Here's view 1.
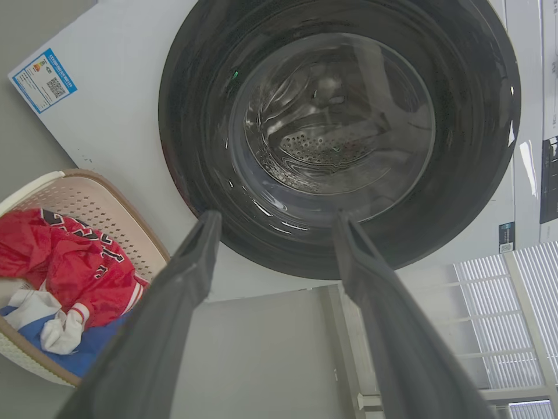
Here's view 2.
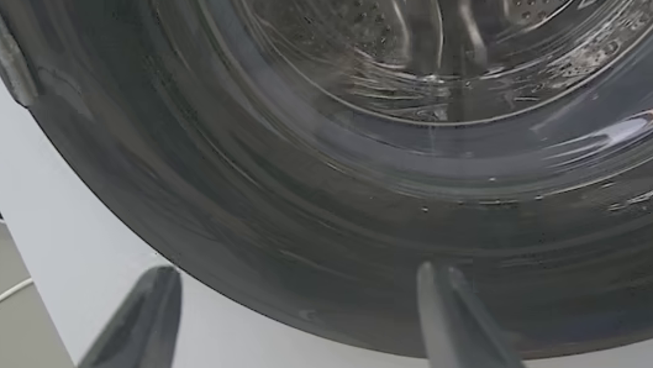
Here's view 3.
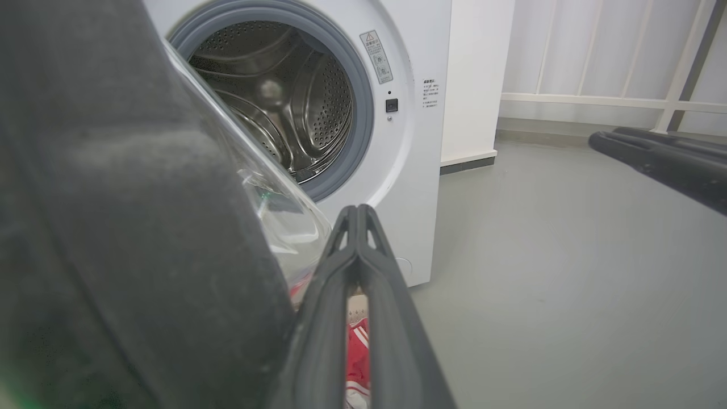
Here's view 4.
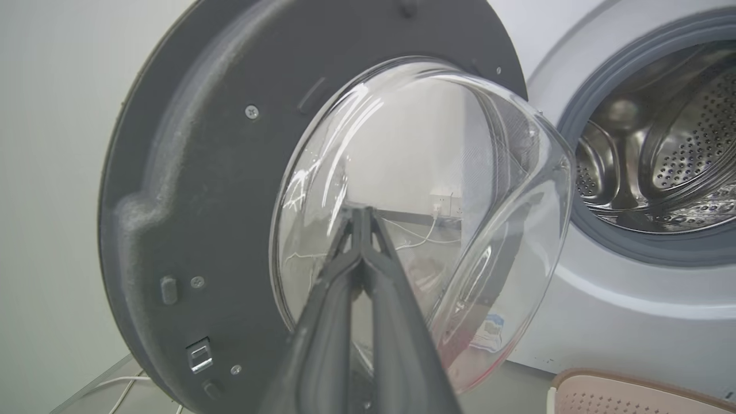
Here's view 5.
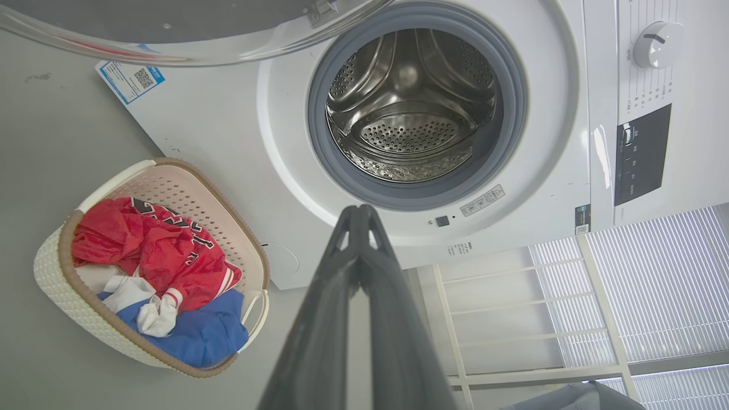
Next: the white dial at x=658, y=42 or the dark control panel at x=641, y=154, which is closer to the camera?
the white dial
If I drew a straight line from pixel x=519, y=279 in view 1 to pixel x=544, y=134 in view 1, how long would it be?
1.604 m
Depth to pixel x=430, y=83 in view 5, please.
0.772 m
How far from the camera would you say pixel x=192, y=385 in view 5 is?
0.502 m
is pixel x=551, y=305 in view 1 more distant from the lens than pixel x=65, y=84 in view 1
yes
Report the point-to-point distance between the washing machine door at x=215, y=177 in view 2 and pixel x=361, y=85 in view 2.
0.103 m
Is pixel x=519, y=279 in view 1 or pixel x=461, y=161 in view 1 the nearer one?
pixel x=461, y=161 in view 1
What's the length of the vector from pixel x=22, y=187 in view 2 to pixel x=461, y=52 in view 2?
0.274 m
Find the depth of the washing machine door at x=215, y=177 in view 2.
0.324 m
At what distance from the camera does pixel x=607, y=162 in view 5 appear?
0.437 m
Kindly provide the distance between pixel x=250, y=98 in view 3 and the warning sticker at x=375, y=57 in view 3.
0.462 m
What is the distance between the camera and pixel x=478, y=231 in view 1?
0.484 m
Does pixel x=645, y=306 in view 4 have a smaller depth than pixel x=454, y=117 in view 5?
yes
